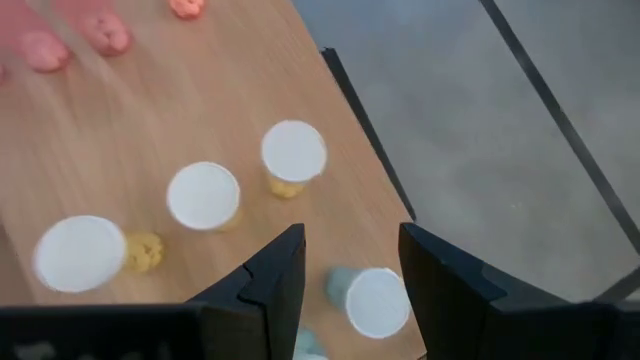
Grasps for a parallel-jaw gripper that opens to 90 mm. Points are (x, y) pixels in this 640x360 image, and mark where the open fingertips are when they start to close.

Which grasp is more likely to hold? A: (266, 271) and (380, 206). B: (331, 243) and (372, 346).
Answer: B

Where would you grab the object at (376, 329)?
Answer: [[332, 339], [378, 245]]

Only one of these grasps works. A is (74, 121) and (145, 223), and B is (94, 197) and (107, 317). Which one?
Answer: B

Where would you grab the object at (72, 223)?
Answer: [[114, 310], [121, 196]]

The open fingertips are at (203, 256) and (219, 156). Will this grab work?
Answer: Yes

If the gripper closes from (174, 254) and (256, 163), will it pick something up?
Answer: No

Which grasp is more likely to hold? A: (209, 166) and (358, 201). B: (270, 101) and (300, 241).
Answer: B

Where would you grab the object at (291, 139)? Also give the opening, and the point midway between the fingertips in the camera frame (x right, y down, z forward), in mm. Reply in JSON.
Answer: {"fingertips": [[285, 119], [297, 219]], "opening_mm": 51, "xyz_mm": [-18, -6, 161]}

